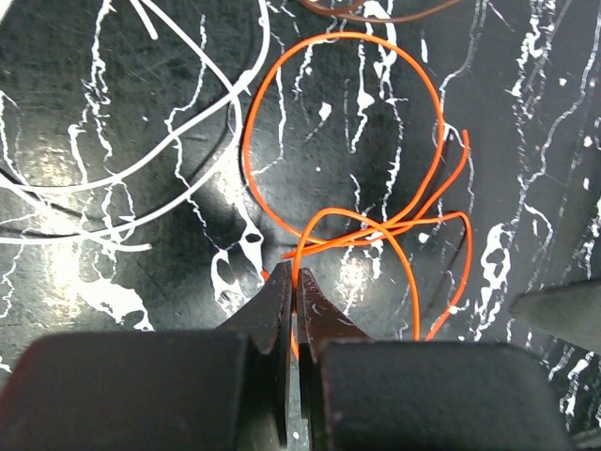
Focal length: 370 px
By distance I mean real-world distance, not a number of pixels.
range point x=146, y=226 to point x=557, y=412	146 millimetres
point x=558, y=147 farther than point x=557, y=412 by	195 millimetres
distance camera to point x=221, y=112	149 millimetres
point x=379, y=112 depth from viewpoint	175 millimetres
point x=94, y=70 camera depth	129 millimetres
